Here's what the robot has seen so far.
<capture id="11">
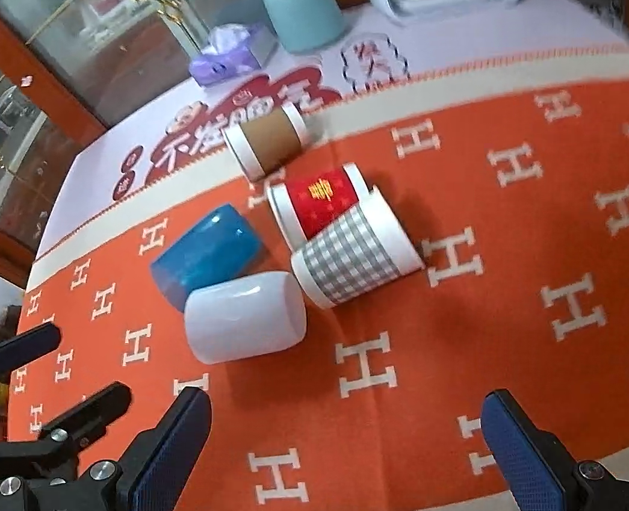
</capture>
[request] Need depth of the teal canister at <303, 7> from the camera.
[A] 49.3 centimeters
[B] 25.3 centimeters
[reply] A
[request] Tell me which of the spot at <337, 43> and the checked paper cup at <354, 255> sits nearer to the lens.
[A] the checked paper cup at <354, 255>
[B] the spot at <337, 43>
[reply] A
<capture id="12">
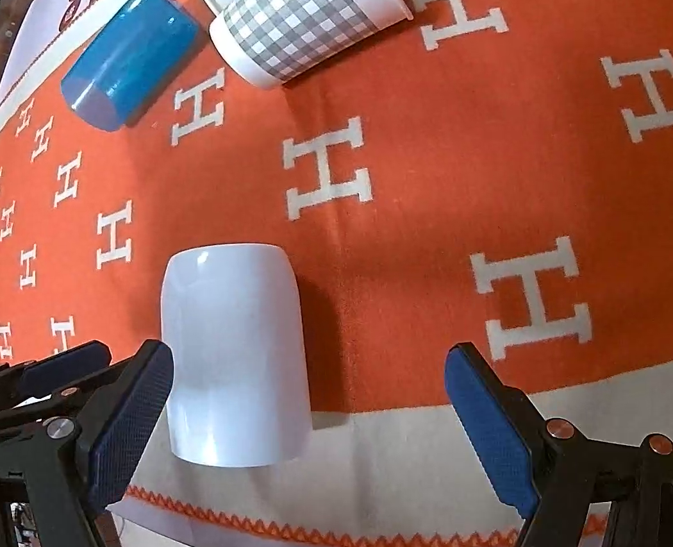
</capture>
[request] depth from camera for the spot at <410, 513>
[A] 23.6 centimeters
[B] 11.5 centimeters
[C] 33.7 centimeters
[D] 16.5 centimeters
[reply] D
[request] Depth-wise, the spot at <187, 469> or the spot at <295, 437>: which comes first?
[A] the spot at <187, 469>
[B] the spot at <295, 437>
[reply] B
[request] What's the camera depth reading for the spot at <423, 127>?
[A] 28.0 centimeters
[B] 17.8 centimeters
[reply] B
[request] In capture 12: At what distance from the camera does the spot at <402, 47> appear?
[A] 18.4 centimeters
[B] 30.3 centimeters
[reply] A
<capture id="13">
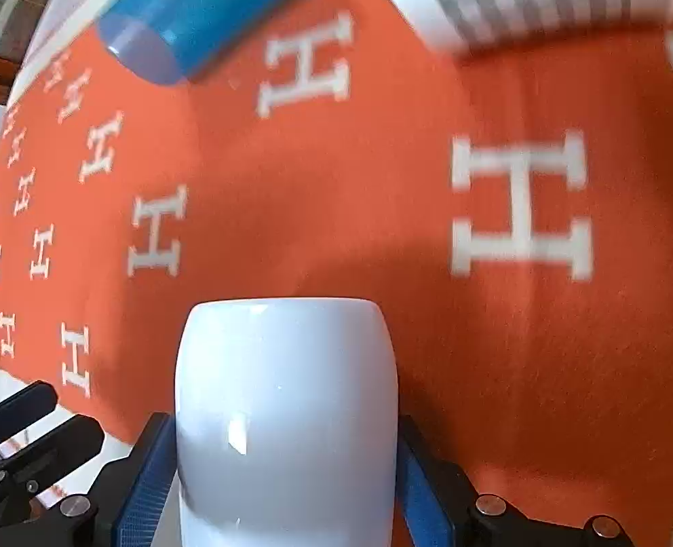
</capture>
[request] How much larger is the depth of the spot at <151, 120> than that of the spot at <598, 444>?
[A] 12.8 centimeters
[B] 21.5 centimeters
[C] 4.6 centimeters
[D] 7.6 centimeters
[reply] A
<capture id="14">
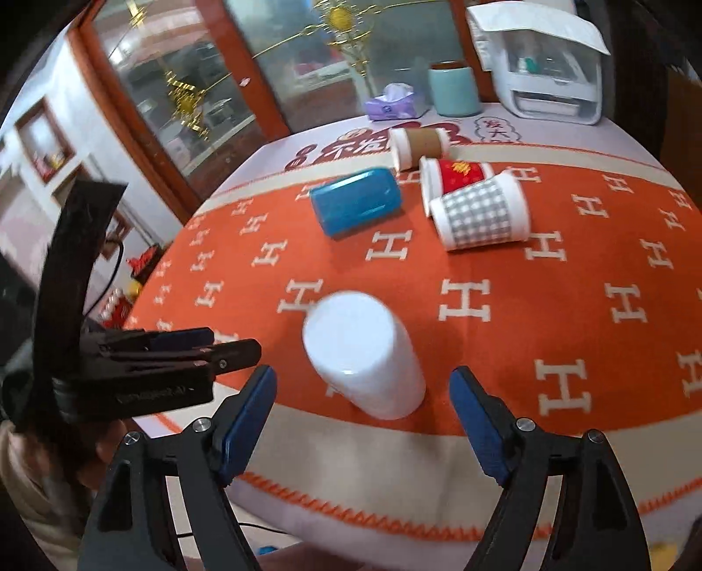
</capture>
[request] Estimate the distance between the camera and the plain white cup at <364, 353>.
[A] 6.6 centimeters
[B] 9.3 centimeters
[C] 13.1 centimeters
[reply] C
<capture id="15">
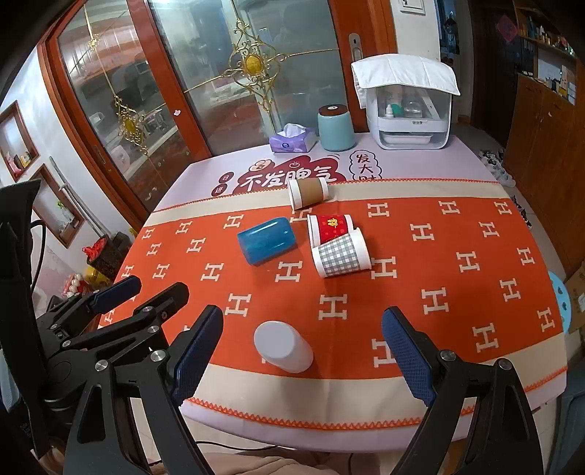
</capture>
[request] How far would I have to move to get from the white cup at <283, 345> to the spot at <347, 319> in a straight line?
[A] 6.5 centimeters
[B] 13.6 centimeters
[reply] B
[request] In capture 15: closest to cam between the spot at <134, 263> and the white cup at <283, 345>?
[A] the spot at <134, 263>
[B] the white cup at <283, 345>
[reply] B
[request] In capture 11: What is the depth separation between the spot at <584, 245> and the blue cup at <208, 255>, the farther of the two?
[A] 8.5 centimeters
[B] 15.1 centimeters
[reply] A
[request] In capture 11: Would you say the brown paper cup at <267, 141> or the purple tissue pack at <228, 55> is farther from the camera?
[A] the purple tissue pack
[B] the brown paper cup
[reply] A
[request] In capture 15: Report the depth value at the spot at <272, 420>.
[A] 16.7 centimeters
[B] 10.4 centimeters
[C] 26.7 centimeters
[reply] C
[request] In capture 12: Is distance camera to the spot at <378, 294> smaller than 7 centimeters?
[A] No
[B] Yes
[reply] A
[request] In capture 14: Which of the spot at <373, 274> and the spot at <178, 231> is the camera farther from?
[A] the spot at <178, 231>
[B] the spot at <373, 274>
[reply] A
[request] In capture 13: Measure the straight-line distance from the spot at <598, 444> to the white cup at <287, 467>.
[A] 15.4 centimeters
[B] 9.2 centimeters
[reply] B
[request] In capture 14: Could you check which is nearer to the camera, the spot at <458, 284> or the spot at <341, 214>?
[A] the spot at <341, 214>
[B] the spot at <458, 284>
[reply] B
